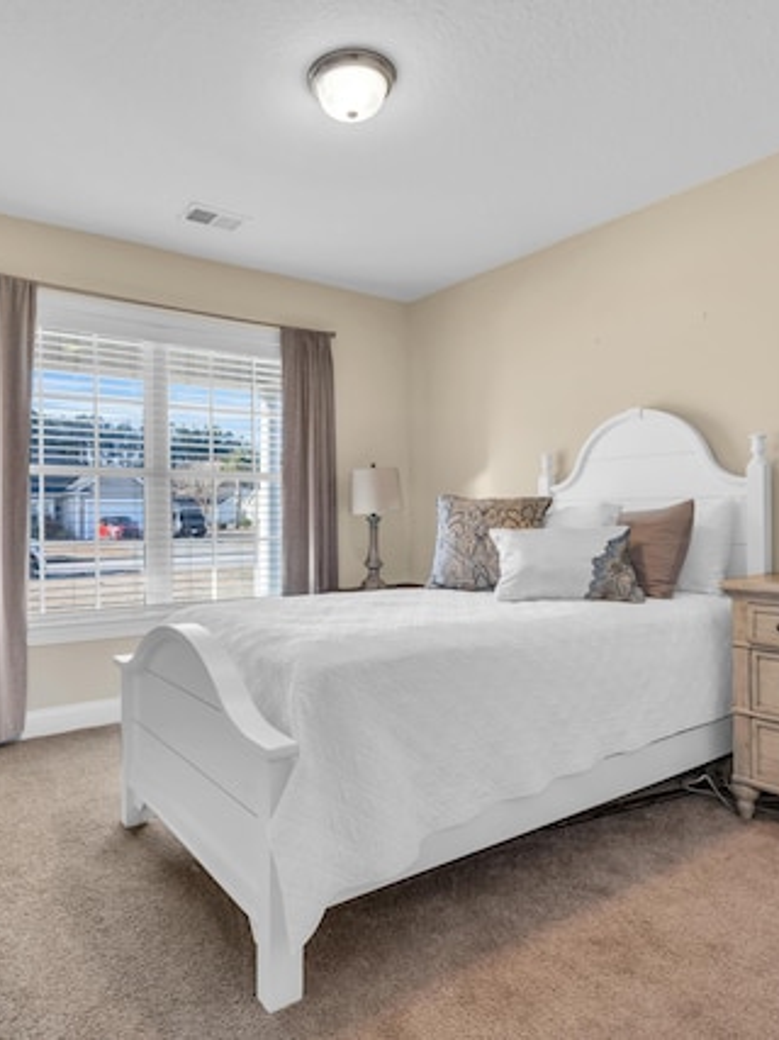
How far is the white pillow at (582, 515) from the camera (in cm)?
326.0
